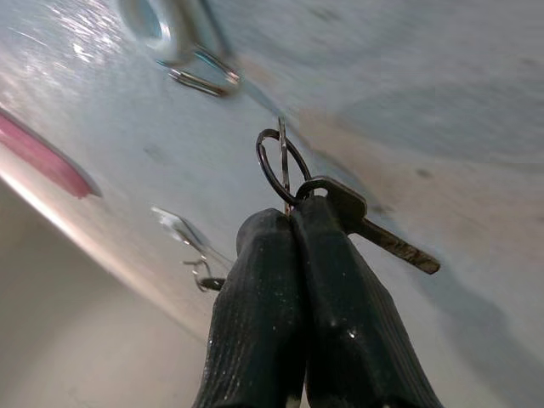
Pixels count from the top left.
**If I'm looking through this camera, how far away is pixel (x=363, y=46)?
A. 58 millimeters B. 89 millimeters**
B. 89 millimeters

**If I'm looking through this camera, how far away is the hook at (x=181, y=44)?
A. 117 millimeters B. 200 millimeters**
A. 117 millimeters

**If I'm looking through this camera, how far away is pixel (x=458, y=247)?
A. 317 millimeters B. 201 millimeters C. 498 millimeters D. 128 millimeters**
D. 128 millimeters

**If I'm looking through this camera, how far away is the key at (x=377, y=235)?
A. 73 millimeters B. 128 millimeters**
B. 128 millimeters

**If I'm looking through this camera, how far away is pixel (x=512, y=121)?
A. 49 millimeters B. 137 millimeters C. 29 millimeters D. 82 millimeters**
D. 82 millimeters

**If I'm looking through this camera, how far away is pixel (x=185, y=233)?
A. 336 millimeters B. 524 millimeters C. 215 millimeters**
A. 336 millimeters

